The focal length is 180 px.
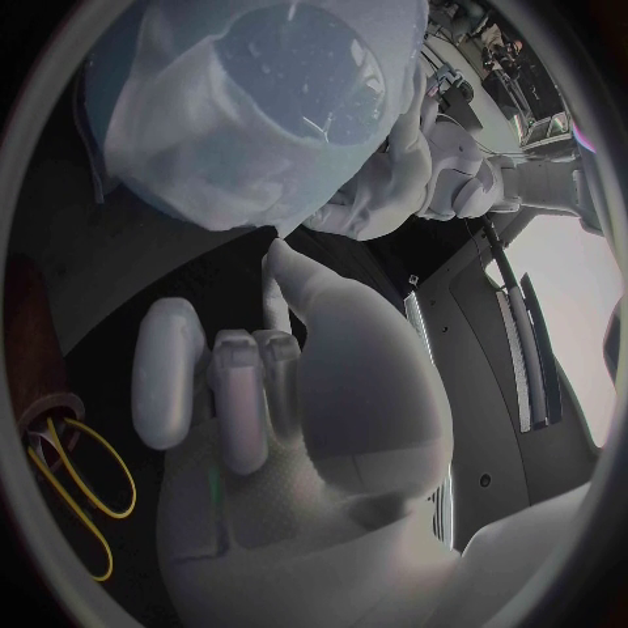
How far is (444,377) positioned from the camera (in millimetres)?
1242

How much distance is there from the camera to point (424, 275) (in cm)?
228.8
